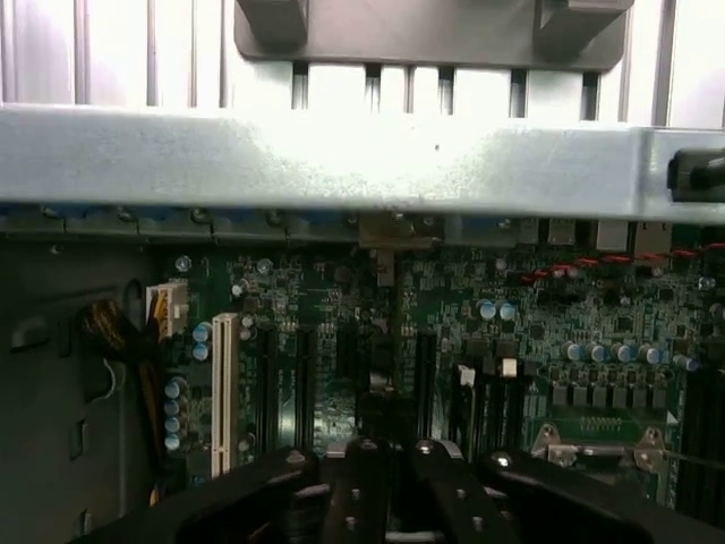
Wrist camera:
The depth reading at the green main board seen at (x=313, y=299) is 23.2cm.
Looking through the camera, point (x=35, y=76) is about 24.1cm away.
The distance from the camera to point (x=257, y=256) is 23.1cm.
